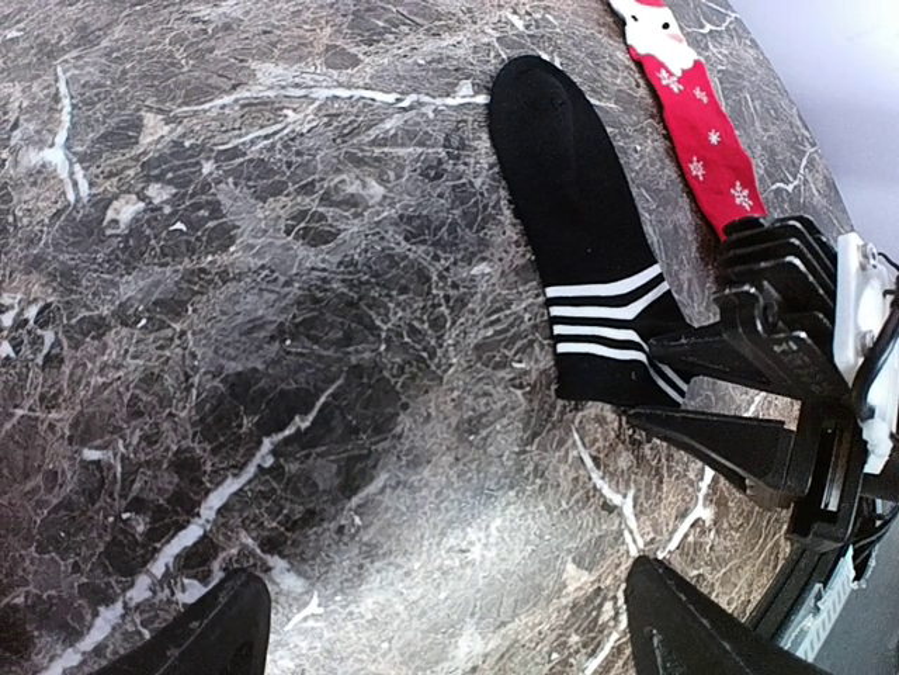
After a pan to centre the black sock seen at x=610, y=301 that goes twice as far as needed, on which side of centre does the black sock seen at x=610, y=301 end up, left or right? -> left
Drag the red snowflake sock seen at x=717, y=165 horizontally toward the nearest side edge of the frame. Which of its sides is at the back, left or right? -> left
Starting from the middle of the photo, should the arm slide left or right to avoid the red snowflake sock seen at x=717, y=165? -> left
